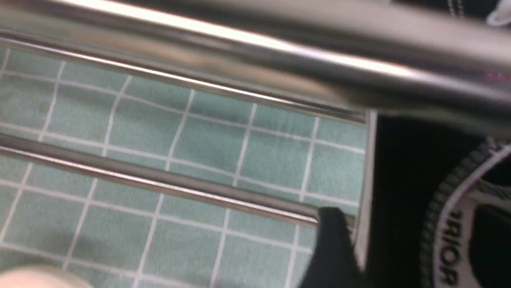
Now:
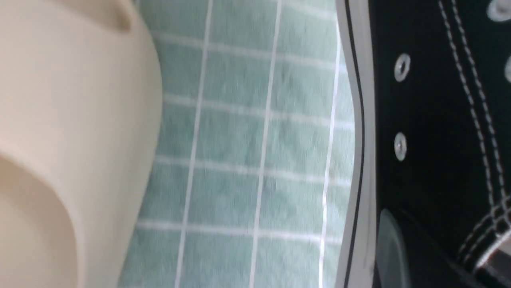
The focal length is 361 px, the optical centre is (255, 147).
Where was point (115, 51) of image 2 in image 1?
out of view
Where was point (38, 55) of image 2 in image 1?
out of view
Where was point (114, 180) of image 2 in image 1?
out of view
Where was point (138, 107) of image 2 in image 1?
out of view
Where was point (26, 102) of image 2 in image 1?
out of view
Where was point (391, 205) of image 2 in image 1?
on the gripper
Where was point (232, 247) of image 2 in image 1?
out of view
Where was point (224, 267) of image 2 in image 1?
out of view
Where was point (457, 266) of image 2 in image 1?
on the gripper
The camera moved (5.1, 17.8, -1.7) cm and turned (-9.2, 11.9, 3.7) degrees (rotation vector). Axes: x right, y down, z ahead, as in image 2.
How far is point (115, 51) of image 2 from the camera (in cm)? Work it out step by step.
Match in image 1: out of view, so can't triangulate
Estimated depth ≈ 20.1 cm
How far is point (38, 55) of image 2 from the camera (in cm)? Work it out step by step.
Match in image 1: out of view, so can't triangulate
Estimated depth ≈ 17.3 cm
